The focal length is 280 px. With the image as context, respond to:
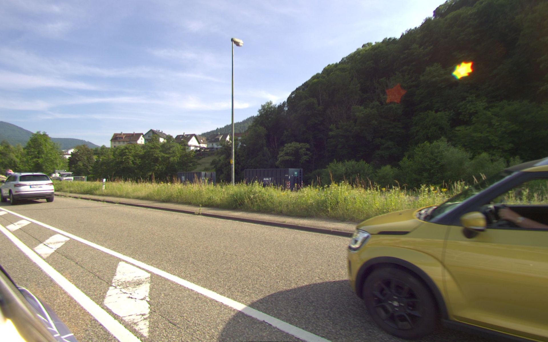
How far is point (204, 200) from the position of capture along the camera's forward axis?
1208cm

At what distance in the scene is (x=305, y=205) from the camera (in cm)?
896

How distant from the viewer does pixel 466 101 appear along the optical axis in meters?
68.1

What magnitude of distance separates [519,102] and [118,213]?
241 ft

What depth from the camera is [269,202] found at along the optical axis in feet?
32.4

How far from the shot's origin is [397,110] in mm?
77366

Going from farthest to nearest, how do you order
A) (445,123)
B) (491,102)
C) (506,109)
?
(491,102) → (445,123) → (506,109)

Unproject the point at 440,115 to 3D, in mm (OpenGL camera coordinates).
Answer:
(39992, 12421, -66560)

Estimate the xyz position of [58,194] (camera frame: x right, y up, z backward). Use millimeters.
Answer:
(-10975, -1228, -14812)

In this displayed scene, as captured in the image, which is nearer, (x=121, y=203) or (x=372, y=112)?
(x=121, y=203)

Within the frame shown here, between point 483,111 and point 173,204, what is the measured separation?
228 feet

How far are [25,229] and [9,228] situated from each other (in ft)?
2.42

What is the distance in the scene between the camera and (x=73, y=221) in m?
9.18

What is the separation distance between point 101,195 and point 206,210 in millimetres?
12369

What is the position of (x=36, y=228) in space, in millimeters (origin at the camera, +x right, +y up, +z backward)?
(-6662, -1619, -8143)

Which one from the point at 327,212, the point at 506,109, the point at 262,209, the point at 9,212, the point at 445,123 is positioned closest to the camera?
the point at 327,212

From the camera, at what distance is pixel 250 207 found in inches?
402

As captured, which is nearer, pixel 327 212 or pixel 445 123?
pixel 327 212

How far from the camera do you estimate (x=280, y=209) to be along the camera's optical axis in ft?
30.7

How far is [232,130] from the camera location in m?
14.3

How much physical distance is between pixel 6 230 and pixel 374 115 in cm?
7922

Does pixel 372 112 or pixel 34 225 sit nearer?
pixel 34 225

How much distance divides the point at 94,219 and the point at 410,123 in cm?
8293
